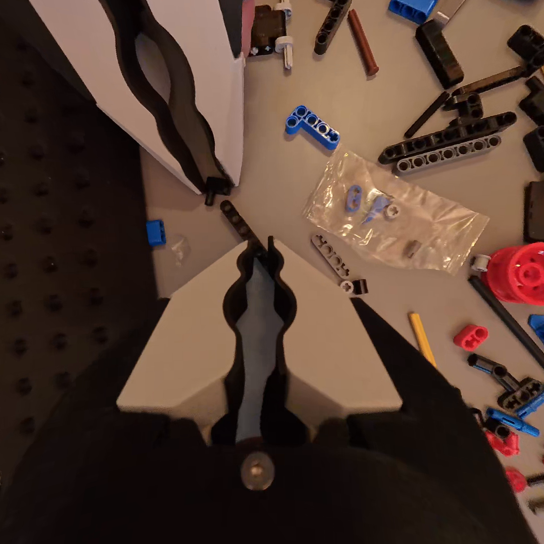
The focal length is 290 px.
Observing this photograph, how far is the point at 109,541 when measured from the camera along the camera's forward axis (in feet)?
0.134

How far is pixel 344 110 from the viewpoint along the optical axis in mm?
172

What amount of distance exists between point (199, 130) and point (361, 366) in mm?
164

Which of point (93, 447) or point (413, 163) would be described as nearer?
point (93, 447)

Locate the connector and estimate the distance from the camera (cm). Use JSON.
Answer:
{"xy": [214, 188], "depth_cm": 16.8}

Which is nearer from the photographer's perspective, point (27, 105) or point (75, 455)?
point (75, 455)

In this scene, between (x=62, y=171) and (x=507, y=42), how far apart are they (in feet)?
0.858

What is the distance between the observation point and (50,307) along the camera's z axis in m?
0.156

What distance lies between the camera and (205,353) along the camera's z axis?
2.95 inches

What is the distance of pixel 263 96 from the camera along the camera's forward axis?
17.5 cm

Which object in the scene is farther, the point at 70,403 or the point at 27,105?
the point at 27,105

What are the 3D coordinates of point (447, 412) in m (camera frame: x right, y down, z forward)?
(0.038, 0.030, 0.064)

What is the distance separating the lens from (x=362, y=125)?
172 millimetres

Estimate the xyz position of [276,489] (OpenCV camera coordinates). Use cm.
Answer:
(0.1, 3.5, 4.8)

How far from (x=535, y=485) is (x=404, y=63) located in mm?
242

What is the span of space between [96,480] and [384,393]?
0.193 feet

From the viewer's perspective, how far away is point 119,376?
0.223 feet

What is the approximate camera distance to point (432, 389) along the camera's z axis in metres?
0.069
